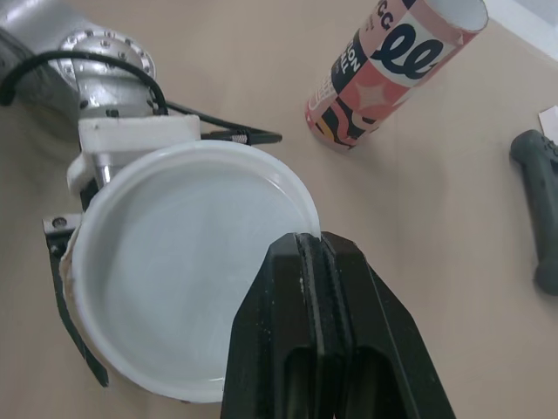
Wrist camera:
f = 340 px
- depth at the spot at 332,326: 6.1 centimeters.
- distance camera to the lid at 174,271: 9.9 centimeters.
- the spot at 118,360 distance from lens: 9.0 centimeters.
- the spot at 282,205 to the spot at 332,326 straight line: 4.9 centimeters.
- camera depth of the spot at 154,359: 9.3 centimeters.
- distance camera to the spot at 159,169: 9.5 centimeters.
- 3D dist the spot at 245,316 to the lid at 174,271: 4.1 centimeters.
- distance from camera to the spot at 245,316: 6.6 centimeters.
